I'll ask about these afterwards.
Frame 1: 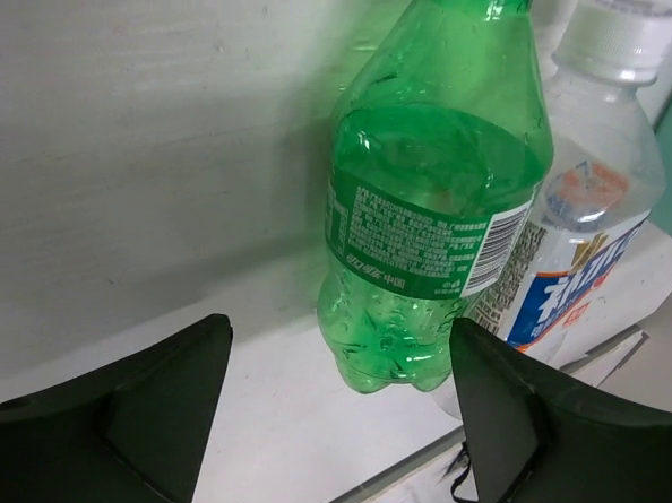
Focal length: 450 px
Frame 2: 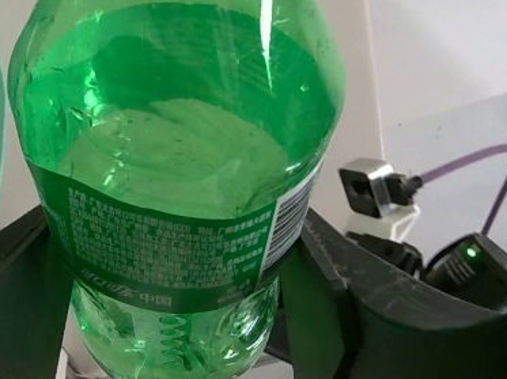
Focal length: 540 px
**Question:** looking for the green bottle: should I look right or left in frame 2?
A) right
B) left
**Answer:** B

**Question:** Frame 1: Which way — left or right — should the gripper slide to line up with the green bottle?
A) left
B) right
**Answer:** B

